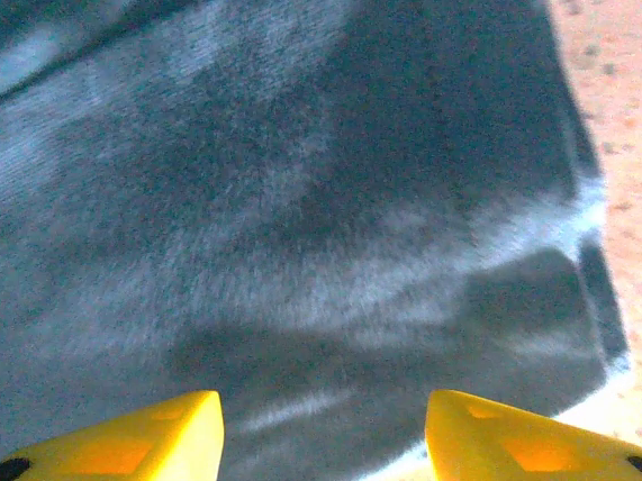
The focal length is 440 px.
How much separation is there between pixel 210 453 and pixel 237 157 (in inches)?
2.28

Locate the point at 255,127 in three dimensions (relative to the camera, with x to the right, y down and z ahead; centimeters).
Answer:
(-1.2, -2.0, 7.9)

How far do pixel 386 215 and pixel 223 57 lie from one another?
0.042 m

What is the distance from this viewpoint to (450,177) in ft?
0.286

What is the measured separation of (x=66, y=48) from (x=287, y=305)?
0.204ft

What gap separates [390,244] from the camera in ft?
0.304

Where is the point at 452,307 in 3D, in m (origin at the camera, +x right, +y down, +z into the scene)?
(0.030, 0.016, 0.102)

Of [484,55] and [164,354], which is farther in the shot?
[164,354]

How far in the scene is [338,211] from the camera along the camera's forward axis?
3.46 inches

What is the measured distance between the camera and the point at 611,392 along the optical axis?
0.121m

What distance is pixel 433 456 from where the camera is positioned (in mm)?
90

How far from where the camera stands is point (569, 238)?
9.6 cm

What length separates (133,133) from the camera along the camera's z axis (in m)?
0.078

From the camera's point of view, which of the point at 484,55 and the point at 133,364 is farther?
the point at 133,364

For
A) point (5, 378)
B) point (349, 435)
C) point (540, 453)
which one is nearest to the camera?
point (540, 453)

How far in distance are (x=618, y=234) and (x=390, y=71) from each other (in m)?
0.065

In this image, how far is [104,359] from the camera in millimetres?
98

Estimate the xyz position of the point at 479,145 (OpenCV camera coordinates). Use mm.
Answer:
(30, -18, 85)

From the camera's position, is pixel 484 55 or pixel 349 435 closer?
pixel 484 55

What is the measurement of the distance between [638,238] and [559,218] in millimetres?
22

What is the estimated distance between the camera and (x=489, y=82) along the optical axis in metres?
0.080

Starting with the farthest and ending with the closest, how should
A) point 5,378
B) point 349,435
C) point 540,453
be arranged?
point 349,435
point 5,378
point 540,453
